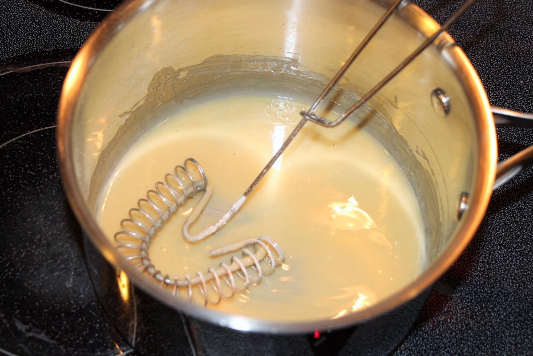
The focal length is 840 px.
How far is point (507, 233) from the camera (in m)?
0.337
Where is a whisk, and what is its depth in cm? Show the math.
Pixel: (163, 212)
Edge pixels: (138, 206), (258, 283)
Span in pixels = √((258 − 138)² + (283 − 206)²) = 143 px
True span ≈ 5.5 cm
Distance from the camera = focal length × true span / span in pixels = 840 × 5.5 / 143 = 32.3 cm
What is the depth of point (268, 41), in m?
0.356
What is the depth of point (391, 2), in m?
0.309
